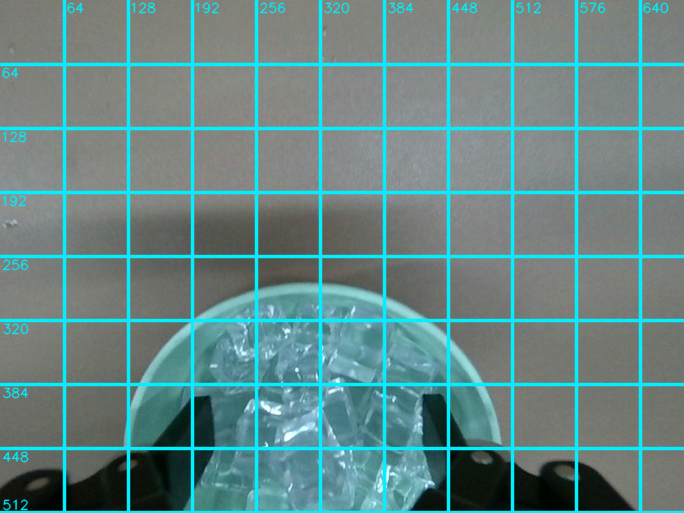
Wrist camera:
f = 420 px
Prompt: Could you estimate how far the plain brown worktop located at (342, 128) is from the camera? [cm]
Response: 18.1

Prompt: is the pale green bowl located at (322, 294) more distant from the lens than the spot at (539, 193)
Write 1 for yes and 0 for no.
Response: 0

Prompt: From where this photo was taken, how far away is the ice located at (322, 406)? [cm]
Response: 17.4

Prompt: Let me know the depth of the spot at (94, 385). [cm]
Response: 20.0

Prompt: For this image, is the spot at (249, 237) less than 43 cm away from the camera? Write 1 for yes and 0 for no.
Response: 1

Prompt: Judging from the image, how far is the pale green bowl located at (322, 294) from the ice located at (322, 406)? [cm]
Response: 5.6

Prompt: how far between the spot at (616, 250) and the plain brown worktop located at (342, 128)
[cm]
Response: 13.7

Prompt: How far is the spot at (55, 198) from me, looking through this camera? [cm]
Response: 18.7

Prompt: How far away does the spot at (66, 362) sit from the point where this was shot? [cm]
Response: 19.8

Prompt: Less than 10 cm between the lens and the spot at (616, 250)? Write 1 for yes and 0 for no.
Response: 0

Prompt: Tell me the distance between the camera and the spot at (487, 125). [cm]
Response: 18.1

